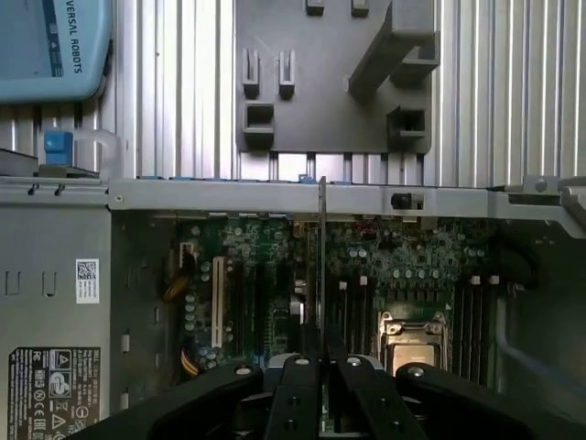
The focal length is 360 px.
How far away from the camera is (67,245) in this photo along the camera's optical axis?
0.669ft

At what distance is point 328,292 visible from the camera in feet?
1.19

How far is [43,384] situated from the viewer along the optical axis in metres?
0.20

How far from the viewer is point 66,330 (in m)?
0.20

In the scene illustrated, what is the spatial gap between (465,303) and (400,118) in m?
0.20

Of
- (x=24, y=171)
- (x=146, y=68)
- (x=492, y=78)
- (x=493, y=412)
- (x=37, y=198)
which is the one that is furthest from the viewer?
(x=492, y=78)

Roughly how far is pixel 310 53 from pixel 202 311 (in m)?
0.28

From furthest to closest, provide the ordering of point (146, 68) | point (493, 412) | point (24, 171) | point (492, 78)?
point (492, 78) > point (146, 68) > point (24, 171) > point (493, 412)

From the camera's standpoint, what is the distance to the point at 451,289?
1.223ft

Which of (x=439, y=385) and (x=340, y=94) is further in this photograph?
(x=340, y=94)

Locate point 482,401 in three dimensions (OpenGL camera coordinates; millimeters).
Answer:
(45, -42, -85)

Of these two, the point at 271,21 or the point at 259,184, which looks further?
the point at 271,21

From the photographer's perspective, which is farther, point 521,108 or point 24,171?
point 521,108

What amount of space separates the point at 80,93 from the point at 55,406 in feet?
0.88

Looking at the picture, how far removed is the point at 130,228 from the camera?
236 mm

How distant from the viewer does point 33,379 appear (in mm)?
203

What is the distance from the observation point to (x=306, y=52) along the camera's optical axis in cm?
37.2

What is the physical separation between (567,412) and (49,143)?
0.42 m

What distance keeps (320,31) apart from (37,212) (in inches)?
12.23

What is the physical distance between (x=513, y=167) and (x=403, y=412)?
40.2cm

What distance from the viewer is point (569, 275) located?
0.28 metres

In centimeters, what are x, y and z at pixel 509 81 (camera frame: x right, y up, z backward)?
(24.2, 15.9, -39.7)

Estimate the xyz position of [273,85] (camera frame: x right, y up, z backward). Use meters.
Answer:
(-0.020, 0.142, -0.370)
